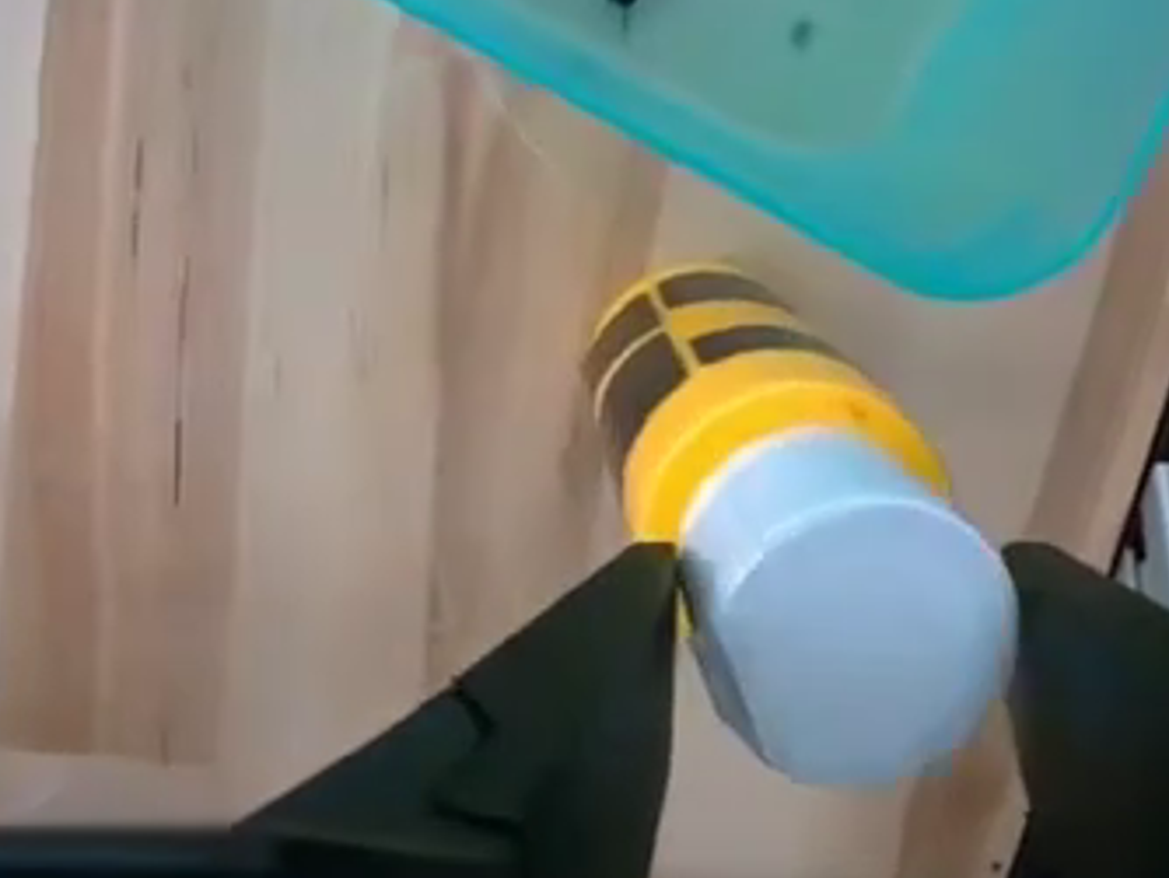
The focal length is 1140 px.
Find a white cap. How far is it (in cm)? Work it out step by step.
Location: (848, 575)
Endpoints: (707, 482), (964, 739)
Size in pixels = √((964 - 707)² + (739 - 482)²) = 363 px
True size ≈ 3.3 cm
Distance = focal length · true size / size in pixels = 1140 · 3.3 / 363 = 10.4 cm
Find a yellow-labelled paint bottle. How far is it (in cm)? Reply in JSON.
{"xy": [778, 470], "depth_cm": 10.5}
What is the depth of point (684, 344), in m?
0.14
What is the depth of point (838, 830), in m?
0.22
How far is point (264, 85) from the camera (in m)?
0.17
